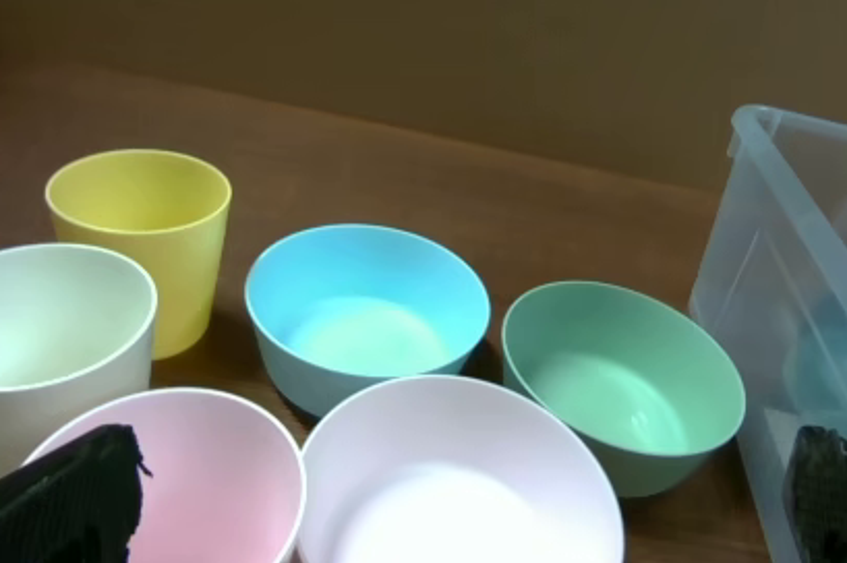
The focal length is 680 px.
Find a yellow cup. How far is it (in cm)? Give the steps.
Location: (137, 199)
Edge pixels: (98, 154), (213, 296)
Size in pixels = sqrt((213 - 98)^2 + (296 - 154)^2) = 183 px
Physical size ≈ 8.6 cm
Distance = focal length * physical size / size in pixels = 680 * 8.6 / 183 = 32.0 cm
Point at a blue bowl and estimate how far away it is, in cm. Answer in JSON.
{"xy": [367, 301], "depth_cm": 38.8}
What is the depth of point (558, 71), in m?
0.589
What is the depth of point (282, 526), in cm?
19.6
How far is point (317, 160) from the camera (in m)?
0.540
